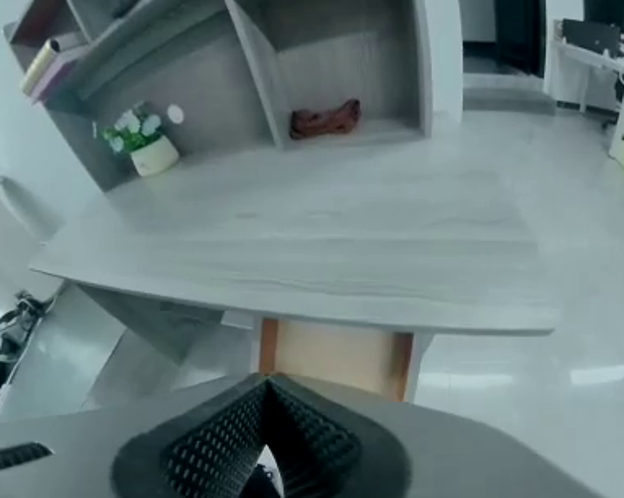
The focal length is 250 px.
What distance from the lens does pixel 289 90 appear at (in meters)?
0.43

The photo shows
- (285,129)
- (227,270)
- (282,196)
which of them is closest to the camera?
(227,270)

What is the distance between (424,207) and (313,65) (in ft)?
1.13

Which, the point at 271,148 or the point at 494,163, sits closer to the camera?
the point at 494,163

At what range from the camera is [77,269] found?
332 mm

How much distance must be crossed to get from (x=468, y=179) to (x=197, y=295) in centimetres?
32.8

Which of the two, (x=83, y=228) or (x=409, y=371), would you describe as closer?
(x=409, y=371)

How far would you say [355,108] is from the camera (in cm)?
41.0

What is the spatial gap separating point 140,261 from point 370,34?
1.679 ft

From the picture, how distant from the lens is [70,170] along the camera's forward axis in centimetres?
67.8

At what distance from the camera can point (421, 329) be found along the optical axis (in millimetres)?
171

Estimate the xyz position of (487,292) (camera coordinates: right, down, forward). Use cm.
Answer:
(13.6, 3.2, 17.2)

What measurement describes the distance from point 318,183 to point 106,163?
0.68 meters

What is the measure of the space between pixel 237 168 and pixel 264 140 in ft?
0.35

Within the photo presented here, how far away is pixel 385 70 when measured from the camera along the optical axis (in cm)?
37.9

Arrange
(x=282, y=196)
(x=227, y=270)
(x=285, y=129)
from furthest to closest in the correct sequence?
(x=285, y=129), (x=282, y=196), (x=227, y=270)

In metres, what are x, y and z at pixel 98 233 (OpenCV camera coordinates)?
(-0.442, -0.034, 0.402)

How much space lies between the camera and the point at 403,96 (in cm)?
40.5

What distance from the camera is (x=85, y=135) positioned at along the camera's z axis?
49.0 cm

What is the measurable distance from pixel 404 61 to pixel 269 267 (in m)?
0.41

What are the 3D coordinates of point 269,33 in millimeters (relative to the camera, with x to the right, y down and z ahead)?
(-63, -383, 350)

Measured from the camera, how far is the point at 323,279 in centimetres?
21.4
